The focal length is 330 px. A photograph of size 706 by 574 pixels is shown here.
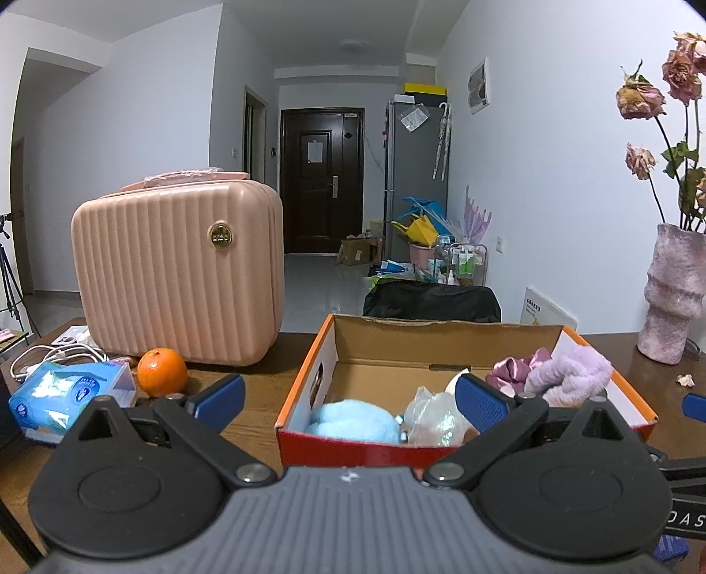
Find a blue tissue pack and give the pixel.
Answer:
[66, 393]

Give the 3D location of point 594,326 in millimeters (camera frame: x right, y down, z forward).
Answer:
(795, 101, 865)

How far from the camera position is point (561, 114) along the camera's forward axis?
3.101ft

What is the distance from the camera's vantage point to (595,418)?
76 millimetres

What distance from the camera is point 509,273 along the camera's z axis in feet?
5.12

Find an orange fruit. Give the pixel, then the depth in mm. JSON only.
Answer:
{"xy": [161, 372], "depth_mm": 318}

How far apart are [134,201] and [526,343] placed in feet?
1.74

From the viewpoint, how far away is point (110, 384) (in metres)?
0.26

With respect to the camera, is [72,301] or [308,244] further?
[308,244]

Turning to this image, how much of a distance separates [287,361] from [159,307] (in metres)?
0.18

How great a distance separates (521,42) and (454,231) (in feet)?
4.48

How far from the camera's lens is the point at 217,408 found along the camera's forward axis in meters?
0.11

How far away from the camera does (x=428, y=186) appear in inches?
108.60

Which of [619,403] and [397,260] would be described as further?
[397,260]

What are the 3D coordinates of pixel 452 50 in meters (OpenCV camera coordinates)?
(0.879, -2.135, 2.189)

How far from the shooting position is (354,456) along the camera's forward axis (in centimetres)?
20.4

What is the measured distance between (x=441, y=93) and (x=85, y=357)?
3.18m

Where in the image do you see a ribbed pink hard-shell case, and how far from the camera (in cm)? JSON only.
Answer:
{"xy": [181, 274], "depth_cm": 35.2}

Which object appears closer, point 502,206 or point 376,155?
point 502,206

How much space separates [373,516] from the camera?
0.05 metres
